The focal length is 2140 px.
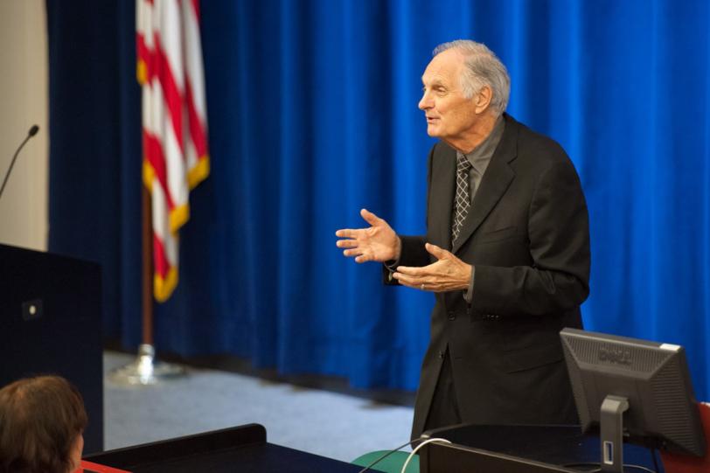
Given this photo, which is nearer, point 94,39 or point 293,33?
point 293,33

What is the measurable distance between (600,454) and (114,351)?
916 cm

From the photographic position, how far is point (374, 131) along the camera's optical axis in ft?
33.3

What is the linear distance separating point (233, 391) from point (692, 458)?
739 cm

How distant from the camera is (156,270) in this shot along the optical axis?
11.3 m

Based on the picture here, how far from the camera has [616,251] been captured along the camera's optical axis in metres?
8.74

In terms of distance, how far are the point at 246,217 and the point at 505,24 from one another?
2.49 m

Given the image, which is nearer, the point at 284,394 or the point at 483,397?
the point at 483,397

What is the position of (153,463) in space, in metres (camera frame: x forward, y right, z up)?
(4.37, -0.41, -0.46)

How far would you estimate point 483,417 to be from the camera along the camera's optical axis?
17.6 ft

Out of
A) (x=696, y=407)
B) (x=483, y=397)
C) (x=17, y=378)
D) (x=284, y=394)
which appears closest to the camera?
(x=696, y=407)

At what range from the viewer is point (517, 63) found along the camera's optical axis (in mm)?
9234

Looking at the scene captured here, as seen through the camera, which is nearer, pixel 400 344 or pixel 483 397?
pixel 483 397

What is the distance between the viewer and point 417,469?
4.70 metres

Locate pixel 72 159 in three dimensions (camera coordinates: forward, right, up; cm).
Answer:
(1302, -173, 47)

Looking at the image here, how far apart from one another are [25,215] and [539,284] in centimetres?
886

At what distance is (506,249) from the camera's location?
5.28 m

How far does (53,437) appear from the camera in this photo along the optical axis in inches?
130

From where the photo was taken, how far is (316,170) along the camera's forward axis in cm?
1081

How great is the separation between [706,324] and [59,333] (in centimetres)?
264

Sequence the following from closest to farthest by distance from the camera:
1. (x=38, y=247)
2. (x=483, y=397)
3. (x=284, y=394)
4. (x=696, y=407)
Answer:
(x=696, y=407) → (x=483, y=397) → (x=284, y=394) → (x=38, y=247)

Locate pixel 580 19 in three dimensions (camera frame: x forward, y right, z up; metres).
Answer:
(8.80, 0.93, 0.89)

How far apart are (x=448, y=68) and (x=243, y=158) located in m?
6.02
